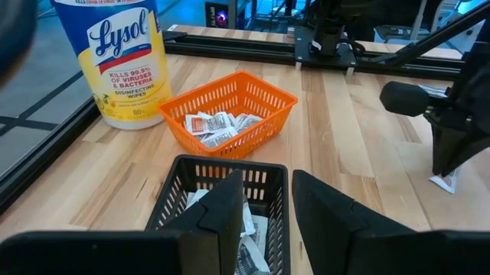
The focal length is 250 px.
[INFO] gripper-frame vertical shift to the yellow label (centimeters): 4.2 up
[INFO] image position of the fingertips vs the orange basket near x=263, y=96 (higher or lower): lower
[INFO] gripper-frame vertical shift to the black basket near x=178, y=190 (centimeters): 7.8 down
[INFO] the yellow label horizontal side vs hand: left
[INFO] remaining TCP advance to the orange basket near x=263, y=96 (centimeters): 28.1
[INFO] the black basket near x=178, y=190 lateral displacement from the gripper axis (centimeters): 7.9 left
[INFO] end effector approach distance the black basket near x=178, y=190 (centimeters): 12.0
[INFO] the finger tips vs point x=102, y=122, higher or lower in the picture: lower
